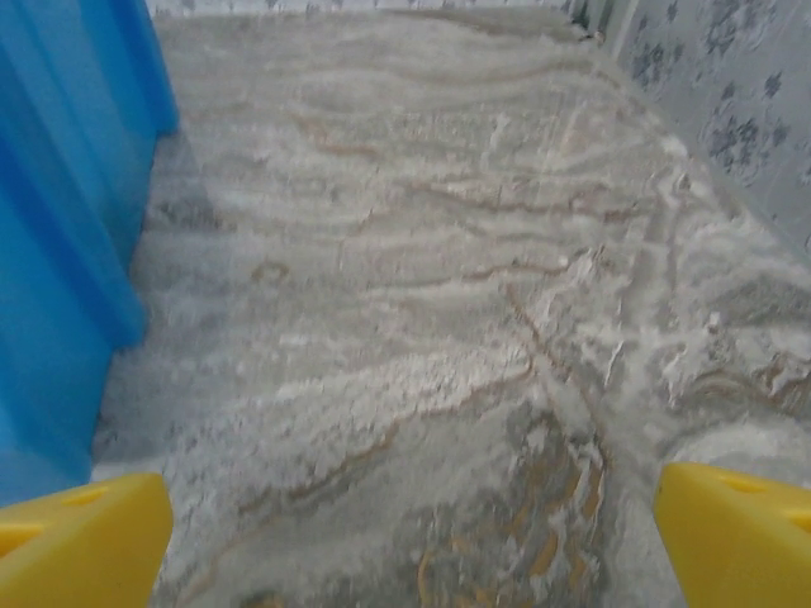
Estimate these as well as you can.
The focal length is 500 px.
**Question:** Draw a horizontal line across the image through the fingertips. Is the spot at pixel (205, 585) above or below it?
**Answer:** Below

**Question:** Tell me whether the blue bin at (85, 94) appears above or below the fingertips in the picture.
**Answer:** Above

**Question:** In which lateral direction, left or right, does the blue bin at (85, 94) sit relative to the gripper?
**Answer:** Left

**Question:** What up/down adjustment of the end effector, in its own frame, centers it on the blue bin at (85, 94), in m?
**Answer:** 0.065 m up

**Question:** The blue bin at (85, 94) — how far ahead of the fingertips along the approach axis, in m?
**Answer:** 0.119 m

